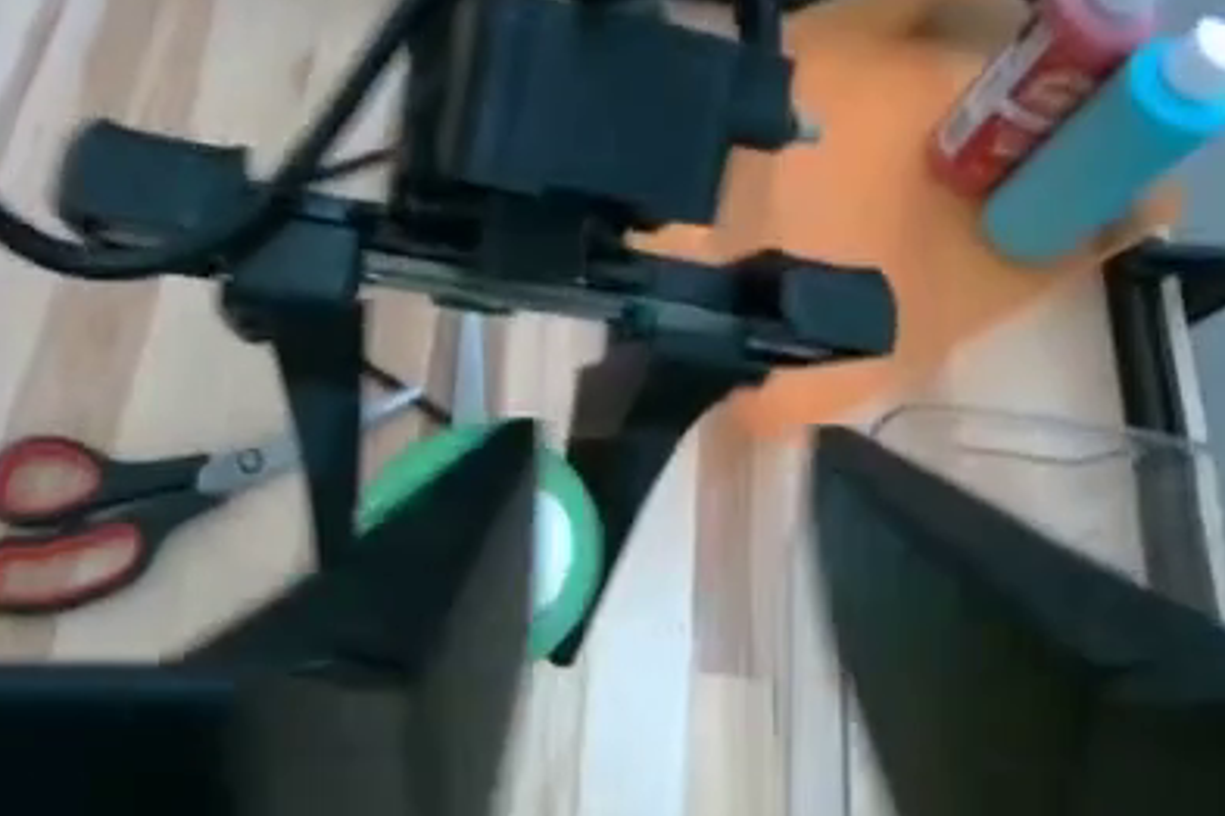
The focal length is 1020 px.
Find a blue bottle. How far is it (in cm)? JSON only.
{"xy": [1154, 116], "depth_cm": 44.0}
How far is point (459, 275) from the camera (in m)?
0.23
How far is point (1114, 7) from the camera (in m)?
0.44
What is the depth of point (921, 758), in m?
0.08
